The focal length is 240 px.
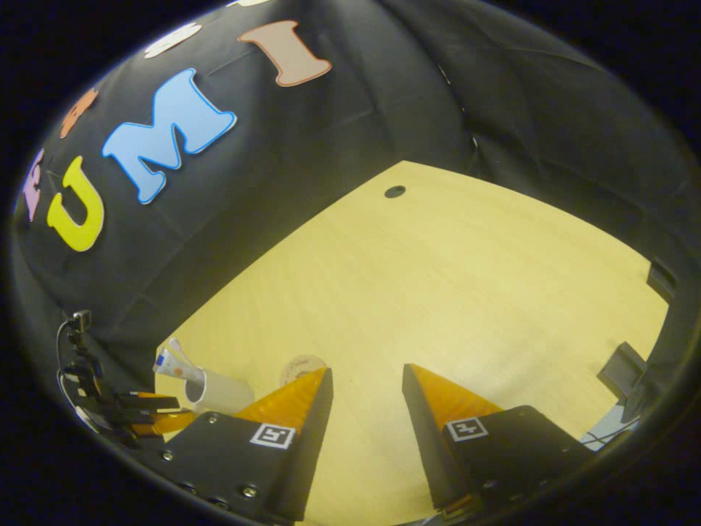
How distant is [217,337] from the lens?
0.506m

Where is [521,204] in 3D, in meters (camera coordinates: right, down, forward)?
(0.316, -0.127, 0.339)

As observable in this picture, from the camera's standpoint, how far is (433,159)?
695mm

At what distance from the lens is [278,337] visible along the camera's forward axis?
1.329 ft

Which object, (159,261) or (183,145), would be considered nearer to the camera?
(183,145)

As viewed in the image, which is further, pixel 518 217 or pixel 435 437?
pixel 518 217

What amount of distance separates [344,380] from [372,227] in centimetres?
35.7

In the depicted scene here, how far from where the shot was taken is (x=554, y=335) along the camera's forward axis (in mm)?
183

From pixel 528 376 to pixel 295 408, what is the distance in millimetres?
243

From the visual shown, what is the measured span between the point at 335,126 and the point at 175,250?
2.012 ft

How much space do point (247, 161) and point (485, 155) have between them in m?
0.727

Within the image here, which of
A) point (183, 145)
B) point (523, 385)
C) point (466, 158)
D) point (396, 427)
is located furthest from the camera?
point (466, 158)

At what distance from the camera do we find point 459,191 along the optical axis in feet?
1.492

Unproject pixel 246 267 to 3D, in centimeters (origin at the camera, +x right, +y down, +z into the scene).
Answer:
(-33.0, 1.5, 69.3)

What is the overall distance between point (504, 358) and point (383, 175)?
66.0cm

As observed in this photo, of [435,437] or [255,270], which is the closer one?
[435,437]

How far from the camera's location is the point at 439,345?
10.24 inches

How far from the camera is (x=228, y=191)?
1.771ft

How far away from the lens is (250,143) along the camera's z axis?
1.610 feet

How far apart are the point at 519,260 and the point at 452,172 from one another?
1.181ft

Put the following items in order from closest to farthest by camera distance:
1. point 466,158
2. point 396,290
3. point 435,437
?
1. point 435,437
2. point 396,290
3. point 466,158

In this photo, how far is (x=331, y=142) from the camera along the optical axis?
0.590 metres

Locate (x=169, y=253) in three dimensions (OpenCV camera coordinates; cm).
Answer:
(-53.8, -3.7, 54.2)
